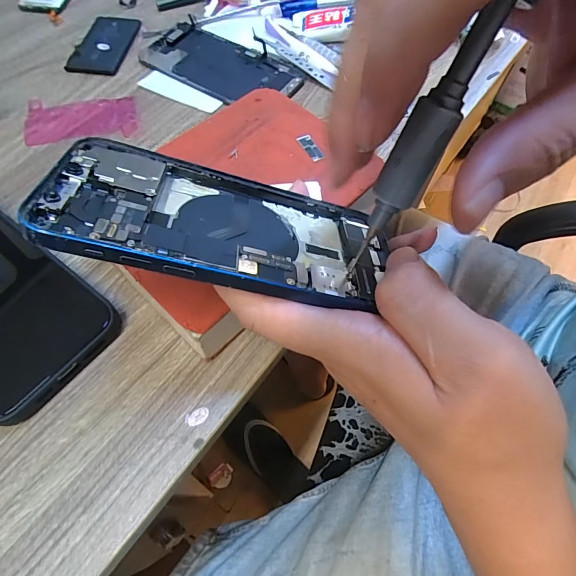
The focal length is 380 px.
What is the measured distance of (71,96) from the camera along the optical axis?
323 millimetres

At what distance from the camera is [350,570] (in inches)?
11.51

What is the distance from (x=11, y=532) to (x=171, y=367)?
0.327 feet

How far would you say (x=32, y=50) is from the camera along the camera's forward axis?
0.35 metres

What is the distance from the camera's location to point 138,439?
19.6cm

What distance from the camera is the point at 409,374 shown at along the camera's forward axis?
133mm

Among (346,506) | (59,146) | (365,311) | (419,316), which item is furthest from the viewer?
(346,506)

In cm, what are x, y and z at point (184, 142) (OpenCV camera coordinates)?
(-6.6, -9.3, 24.3)

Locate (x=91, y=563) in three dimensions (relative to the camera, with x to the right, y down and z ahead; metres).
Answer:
(-0.089, 0.124, 0.171)

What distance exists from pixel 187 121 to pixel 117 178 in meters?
0.18

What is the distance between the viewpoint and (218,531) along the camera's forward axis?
381mm

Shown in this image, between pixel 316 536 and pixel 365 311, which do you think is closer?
pixel 365 311

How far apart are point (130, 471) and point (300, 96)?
1.004 ft

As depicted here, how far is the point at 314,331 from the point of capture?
144 mm

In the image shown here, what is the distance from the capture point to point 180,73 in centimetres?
33.6

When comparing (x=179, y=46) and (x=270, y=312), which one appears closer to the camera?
(x=270, y=312)

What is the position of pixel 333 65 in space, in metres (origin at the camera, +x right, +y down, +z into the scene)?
(0.040, -0.195, 0.333)

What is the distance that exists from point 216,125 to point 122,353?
0.16 m

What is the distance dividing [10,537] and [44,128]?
0.918 feet

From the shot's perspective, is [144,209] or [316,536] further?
[316,536]

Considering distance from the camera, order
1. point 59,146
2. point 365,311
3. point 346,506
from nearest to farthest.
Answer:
point 365,311 < point 59,146 < point 346,506

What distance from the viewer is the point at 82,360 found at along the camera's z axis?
0.21 metres

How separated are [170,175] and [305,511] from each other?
13.04 inches
